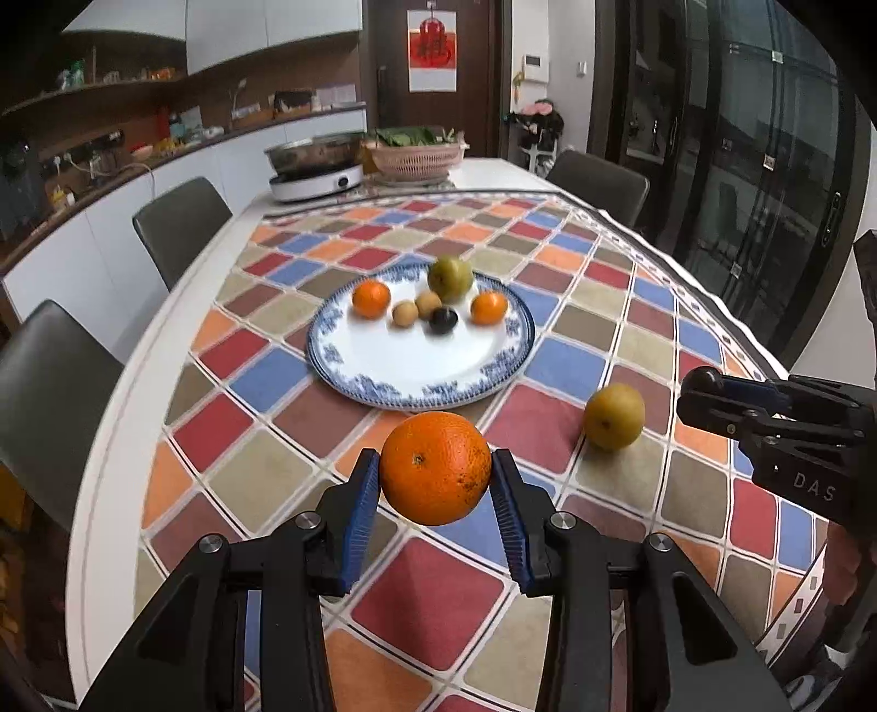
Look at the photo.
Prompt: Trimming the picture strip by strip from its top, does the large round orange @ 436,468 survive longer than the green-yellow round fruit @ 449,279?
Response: yes

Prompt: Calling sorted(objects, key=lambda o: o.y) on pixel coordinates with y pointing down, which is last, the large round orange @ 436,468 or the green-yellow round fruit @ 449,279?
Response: the large round orange

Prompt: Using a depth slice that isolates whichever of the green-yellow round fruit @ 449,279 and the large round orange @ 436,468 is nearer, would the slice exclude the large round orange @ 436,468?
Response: no

